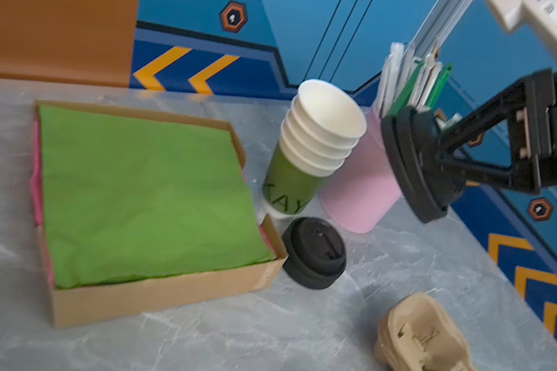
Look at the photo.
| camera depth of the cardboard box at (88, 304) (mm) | 287 |
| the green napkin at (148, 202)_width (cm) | 19 |
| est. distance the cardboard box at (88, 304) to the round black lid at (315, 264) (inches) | 9 |
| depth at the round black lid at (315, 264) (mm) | 433 |
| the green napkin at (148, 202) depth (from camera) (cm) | 35 |
